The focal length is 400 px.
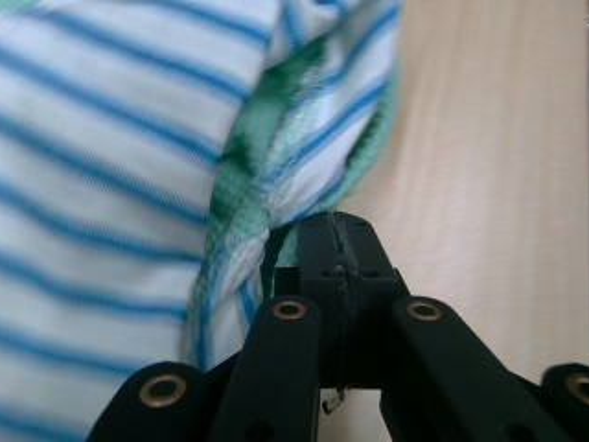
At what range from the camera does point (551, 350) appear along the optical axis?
0.116m

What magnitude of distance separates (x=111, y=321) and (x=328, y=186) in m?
0.061

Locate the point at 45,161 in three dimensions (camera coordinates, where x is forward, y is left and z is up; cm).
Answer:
(9.2, 5.8, 1.4)

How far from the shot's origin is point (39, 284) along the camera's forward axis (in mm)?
86

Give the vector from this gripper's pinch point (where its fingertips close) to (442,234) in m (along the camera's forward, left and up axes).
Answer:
(0.011, -0.036, 0.003)

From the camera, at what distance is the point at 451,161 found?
13.4cm

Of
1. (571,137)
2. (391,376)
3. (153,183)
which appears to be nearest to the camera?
(391,376)

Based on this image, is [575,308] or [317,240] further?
[575,308]

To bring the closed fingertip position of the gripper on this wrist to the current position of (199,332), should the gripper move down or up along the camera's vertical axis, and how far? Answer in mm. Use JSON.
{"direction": "down", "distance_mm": 18}

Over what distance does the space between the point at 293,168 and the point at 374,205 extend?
0.033m

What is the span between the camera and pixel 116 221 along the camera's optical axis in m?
0.093

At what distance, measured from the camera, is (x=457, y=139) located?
0.448ft

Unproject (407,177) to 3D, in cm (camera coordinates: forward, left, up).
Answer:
(13.0, -3.7, 1.4)

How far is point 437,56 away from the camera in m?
0.148

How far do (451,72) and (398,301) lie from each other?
0.107 metres

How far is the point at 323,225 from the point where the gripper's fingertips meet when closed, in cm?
1.8

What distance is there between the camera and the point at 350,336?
78 mm

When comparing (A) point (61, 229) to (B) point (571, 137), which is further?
(B) point (571, 137)

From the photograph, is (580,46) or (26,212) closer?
(26,212)

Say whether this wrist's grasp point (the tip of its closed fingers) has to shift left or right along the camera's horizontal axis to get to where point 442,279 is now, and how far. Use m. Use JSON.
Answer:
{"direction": "right", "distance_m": 0.034}

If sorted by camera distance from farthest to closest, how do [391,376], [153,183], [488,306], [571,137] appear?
[571,137], [488,306], [153,183], [391,376]

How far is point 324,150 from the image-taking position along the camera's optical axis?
0.106 meters

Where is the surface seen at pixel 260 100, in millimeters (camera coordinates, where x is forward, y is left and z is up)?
(111, 9, 33)

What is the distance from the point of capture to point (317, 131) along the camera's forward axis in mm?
109

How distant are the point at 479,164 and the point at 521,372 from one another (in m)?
0.066

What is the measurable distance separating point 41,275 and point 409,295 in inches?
3.06

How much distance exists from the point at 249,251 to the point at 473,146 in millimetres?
89
